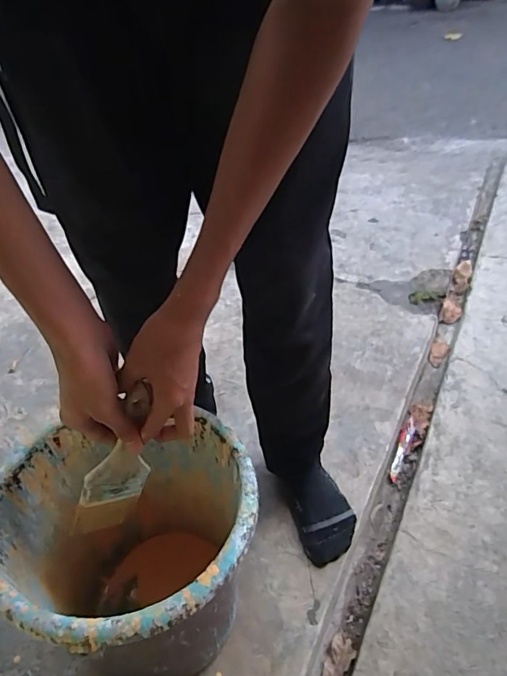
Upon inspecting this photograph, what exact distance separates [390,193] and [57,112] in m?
1.646

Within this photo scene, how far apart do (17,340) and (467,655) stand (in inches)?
46.92

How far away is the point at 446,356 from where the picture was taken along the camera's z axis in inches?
46.09

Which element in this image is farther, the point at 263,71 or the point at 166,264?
the point at 166,264

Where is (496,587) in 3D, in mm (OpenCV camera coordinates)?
(401, 415, 696)

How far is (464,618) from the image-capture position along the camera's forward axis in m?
0.664

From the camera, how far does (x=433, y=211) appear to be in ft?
5.832

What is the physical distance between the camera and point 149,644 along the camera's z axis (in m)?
0.435

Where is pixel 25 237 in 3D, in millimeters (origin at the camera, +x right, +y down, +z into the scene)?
(-175, -74, 354)

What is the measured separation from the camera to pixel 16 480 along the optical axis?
0.481 meters

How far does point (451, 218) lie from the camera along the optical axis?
172.3 cm

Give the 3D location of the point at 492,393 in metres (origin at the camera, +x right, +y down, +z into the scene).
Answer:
(0.550, 0.137, 1.038)

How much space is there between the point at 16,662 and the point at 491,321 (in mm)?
1296

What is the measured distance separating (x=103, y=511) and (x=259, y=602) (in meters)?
0.326

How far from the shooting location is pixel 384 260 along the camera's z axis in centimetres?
150.5

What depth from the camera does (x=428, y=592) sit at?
0.701m

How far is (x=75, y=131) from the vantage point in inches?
17.52

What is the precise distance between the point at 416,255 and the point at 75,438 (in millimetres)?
1285

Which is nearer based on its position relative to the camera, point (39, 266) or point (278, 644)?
point (39, 266)

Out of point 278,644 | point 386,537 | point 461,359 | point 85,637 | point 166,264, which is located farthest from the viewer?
point 461,359

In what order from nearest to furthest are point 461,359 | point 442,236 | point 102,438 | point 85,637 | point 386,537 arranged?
point 85,637, point 102,438, point 386,537, point 461,359, point 442,236

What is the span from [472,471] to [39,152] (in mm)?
882

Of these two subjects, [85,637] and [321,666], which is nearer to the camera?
[85,637]
